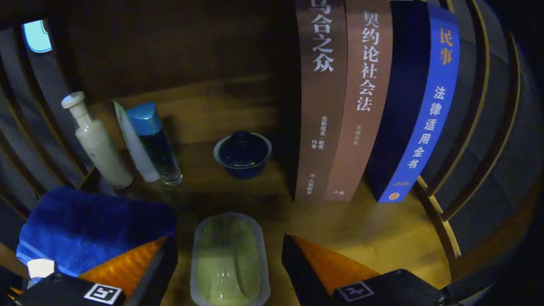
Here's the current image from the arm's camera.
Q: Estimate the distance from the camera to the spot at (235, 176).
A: 29.5 centimeters
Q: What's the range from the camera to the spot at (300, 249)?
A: 12.1 centimeters
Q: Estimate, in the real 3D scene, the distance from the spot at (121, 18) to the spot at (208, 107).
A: 22.8 centimeters
